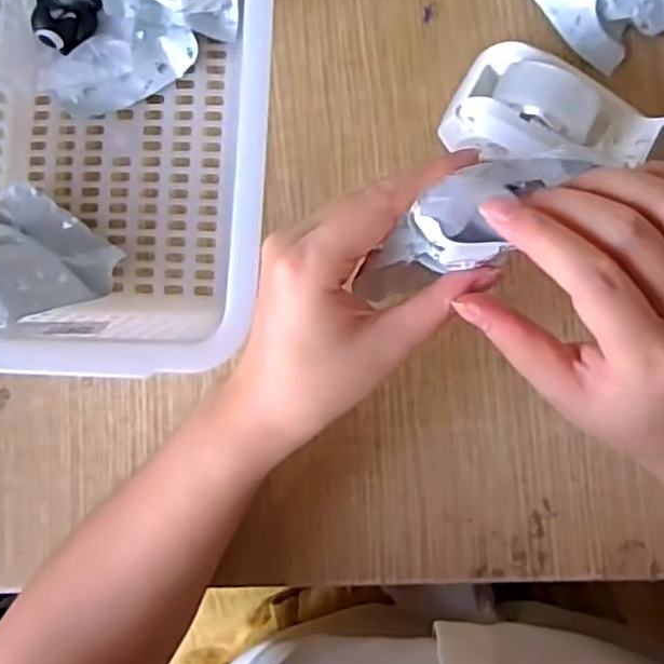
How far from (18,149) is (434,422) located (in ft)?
0.974

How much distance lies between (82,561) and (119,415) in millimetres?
88

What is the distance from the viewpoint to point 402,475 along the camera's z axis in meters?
0.383

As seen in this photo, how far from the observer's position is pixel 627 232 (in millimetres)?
230

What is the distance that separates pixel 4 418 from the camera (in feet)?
1.330

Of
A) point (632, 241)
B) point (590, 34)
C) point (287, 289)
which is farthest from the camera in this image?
point (590, 34)

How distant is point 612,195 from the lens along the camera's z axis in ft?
0.793

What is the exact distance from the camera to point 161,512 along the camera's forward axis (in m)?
0.313

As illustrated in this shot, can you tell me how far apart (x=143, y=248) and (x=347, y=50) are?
0.548 feet

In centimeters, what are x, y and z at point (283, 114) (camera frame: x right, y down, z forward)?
(-2.9, -12.8, 39.4)

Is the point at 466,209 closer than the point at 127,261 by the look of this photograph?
Yes

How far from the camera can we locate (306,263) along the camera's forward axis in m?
0.254

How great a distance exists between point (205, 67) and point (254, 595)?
357mm

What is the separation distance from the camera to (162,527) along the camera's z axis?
12.34 inches

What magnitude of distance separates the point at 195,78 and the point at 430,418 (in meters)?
0.237

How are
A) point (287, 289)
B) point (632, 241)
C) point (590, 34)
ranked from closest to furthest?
point (632, 241)
point (287, 289)
point (590, 34)

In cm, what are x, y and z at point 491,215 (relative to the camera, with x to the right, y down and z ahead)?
(5.6, -4.1, 23.9)

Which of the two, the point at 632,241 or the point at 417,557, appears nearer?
the point at 632,241

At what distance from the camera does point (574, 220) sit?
0.236 m

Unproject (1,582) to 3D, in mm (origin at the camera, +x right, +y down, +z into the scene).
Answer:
(-190, 143, 400)

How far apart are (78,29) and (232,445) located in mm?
263

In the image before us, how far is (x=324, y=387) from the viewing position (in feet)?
0.916

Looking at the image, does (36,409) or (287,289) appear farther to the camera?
(36,409)
